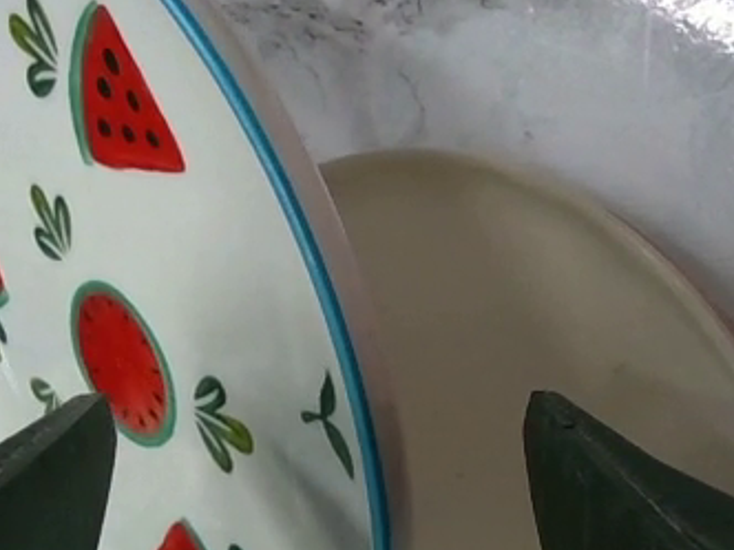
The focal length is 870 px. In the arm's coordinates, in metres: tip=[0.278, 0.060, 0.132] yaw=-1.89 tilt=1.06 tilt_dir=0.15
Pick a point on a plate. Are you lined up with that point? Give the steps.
Plate: pixel (514, 290)
Spot straight below the gripper: (315, 415)
Gap right in the picture ≈ -0.001 m
Gap up in the picture ≈ 0.023 m
Picture right, in the arm's axes = (cos(yaw), sin(yaw)) = (cos(-1.89), sin(-1.89)) = (-0.314, -0.949)
Picture up, in the arm's axes = (-sin(yaw), cos(yaw)) = (0.949, -0.314)
Move = gap right * picture right + gap up * picture up = -0.001 * (-0.314, -0.949) + 0.023 * (0.949, -0.314) = (0.022, -0.006) m
Target = tip + move = (0.278, 0.060) + (0.022, -0.006) = (0.300, 0.054) m
Length of the move = sqrt(0.022^2 + (-0.006)^2) = 0.023 m
Lined up (within 0.02 m)? 0.023 >= 0.02, so no
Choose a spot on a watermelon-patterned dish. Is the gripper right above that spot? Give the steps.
Watermelon-patterned dish: pixel (96, 213)
Spot straight below the gripper: (315, 415)
Gap right in the picture ≈ -0.056 m
Gap up in the picture ≈ 0.038 m
Picture right, in the arm's axes = (cos(yaw), sin(yaw)) = (cos(-1.89), sin(-1.89)) = (-0.314, -0.949)
Picture up, in the arm's axes = (-sin(yaw), cos(yaw)) = (0.949, -0.314)
Move = gap right * picture right + gap up * picture up = -0.056 * (-0.314, -0.949) + 0.038 * (0.949, -0.314) = (0.054, 0.041) m
Target = tip + move = (0.278, 0.060) + (0.054, 0.041) = (0.332, 0.101) m
Length of the move = sqrt(0.054^2 + 0.041^2) = 0.068 m
Lined up (within 0.02 m)? 0.068 >= 0.02, so no
